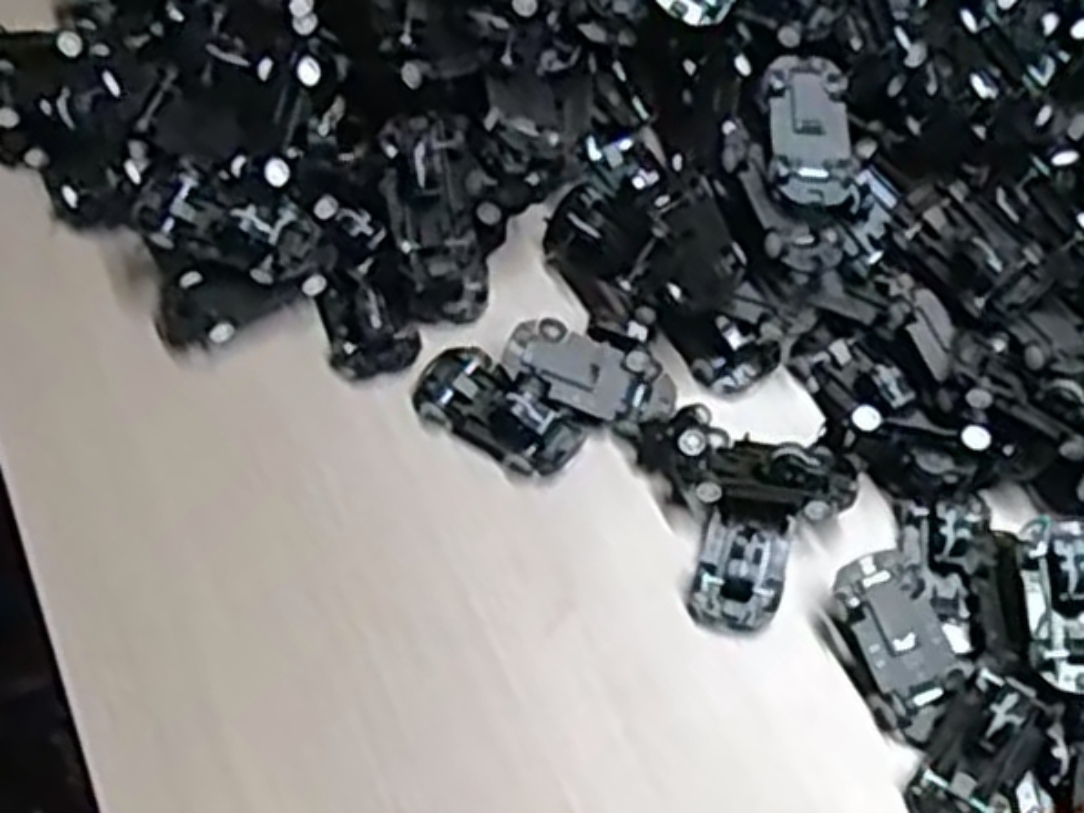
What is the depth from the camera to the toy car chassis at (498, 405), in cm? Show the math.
Edges: (423, 368), (572, 461)
Real size across the view ≈ 6.5 cm
Apparent size = √((572 − 423)² + (461 − 368)²) = 176 px
Focal length ≈ 1270 px
Distance from the camera = focal length × real size / apparent size = 1270 × 6.5 / 176 = 46.9 cm
